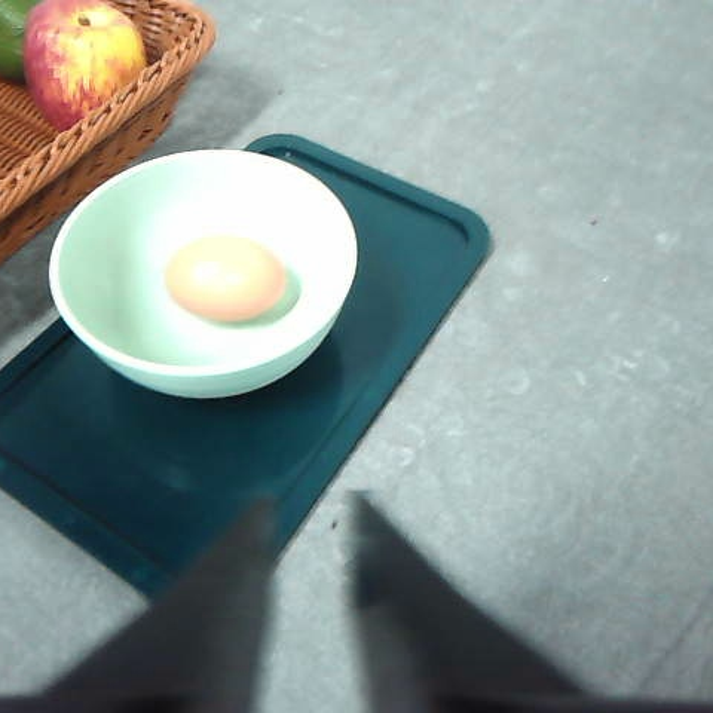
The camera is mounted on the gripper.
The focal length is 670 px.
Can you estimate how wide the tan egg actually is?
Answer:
6.2 centimetres.
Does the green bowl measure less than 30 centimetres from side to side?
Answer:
Yes.
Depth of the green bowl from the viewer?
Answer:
32.9 centimetres.
